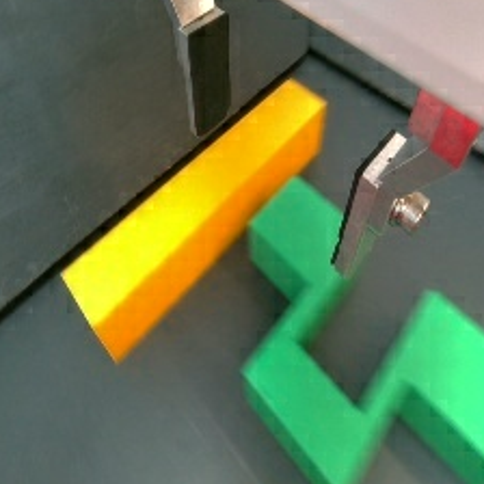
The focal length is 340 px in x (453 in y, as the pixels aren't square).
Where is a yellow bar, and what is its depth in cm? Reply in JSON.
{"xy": [128, 279], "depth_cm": 18.9}
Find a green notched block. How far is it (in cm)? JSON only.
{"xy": [452, 383], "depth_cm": 16.4}
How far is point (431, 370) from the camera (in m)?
0.168
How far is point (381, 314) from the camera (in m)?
0.216
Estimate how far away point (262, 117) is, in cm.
25.3
